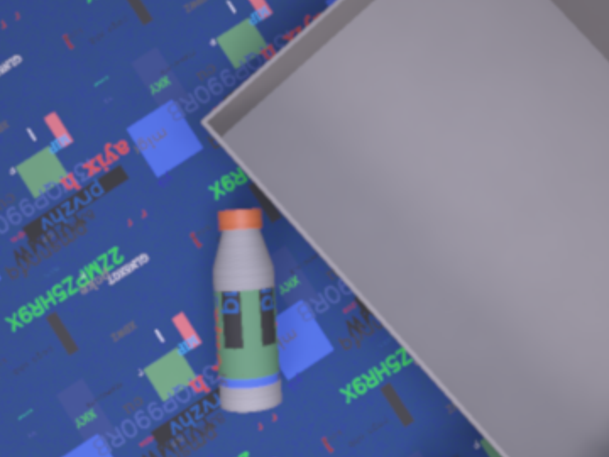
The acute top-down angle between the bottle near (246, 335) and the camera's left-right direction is 86 degrees.
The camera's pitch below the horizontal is 89 degrees.
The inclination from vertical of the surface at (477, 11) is 90 degrees.
